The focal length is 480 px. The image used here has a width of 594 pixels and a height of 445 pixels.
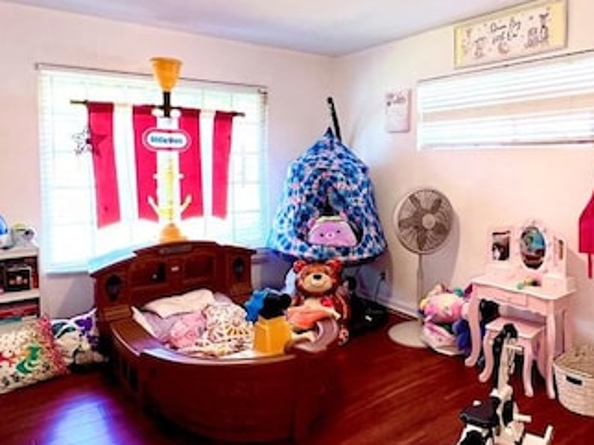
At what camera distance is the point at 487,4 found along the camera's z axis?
2889mm

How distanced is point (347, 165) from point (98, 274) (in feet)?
6.37

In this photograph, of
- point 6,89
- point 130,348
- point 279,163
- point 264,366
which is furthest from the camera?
point 279,163

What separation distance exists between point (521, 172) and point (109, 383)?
293cm

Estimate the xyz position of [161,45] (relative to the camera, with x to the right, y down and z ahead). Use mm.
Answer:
(-1010, -1396, 3905)

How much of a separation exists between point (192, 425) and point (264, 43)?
306 cm

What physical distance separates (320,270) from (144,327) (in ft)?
3.94

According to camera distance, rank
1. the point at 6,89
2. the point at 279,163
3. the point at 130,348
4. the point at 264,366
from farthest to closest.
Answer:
the point at 279,163 > the point at 6,89 > the point at 130,348 > the point at 264,366

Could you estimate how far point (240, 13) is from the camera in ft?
11.0

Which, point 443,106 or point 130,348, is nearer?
point 130,348

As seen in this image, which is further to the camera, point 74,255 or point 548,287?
point 74,255

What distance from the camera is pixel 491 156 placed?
3.20 meters

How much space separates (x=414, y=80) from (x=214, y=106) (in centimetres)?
170

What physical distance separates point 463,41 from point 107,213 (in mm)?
2904

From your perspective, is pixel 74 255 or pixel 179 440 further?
pixel 74 255

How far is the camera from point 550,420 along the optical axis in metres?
2.41

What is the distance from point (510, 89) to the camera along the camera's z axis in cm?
302

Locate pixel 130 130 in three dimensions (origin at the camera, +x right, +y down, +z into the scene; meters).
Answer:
(-1.21, -0.72, 3.88)

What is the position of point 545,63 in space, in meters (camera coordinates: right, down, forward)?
(1.58, -1.01, 2.78)

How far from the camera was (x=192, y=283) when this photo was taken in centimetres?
378

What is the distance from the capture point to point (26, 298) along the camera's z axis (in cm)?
342

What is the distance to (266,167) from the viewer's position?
4.50m

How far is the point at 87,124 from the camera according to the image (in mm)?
3737
